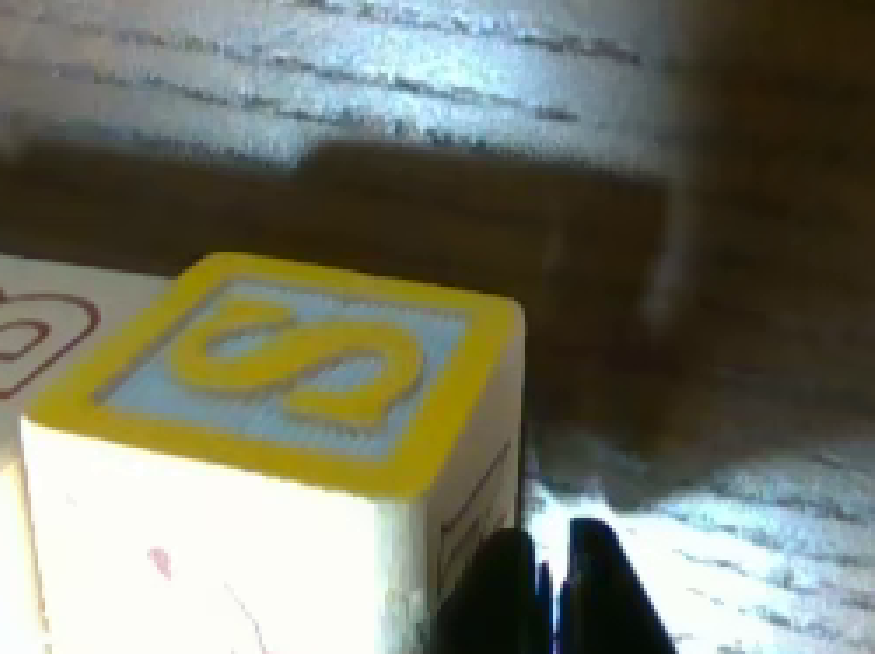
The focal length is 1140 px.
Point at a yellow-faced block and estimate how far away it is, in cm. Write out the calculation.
Position in the image: (274, 442)
Edges: (32, 494), (459, 567)
Apparent span = √((459 - 32)² + (567 - 494)²) = 433 px
True span ≈ 3.0 cm
Depth = focal length · true span / apparent span = 1140 · 3.0 / 433 = 7.9 cm
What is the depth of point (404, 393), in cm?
8.2
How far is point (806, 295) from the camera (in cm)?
9.2
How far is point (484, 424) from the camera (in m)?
0.085
